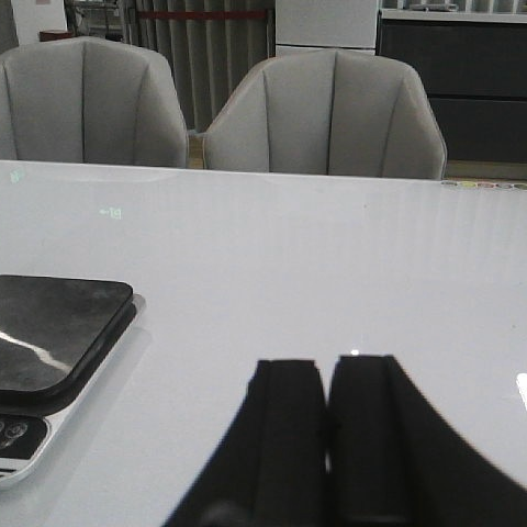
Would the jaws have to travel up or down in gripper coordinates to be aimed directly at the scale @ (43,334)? down
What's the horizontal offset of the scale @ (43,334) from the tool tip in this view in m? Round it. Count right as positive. -0.20
